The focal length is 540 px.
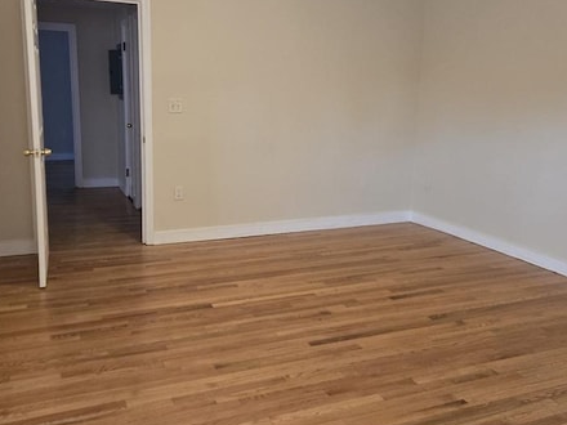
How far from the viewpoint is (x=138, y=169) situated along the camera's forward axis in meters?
5.97

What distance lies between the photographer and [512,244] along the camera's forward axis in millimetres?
4586

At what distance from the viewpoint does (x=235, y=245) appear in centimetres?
464

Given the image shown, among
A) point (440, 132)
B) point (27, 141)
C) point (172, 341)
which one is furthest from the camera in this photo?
point (440, 132)

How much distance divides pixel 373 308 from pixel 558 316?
1.14m

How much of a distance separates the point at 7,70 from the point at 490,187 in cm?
405

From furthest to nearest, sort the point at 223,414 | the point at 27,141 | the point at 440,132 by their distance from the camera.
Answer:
the point at 440,132
the point at 27,141
the point at 223,414

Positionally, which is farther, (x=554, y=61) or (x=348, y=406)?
(x=554, y=61)

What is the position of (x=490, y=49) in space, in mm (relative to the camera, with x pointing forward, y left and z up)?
(4589, -1761, 1394)

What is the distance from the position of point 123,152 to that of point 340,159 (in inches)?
116

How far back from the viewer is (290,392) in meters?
2.48

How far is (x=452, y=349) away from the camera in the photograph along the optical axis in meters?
2.95

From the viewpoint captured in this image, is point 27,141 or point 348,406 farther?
point 27,141

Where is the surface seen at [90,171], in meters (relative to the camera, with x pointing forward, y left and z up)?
(7.03, 2.58, 0.54)

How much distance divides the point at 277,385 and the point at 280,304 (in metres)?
0.94

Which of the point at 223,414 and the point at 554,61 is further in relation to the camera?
the point at 554,61

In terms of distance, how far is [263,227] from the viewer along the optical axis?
197 inches

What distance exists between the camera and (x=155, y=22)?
4.19m

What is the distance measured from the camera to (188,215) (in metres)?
4.66

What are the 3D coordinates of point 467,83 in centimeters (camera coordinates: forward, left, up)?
(486, -165, 117)

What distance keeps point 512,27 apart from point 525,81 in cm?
46

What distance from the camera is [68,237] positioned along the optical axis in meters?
4.68

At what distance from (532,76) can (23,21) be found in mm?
3768
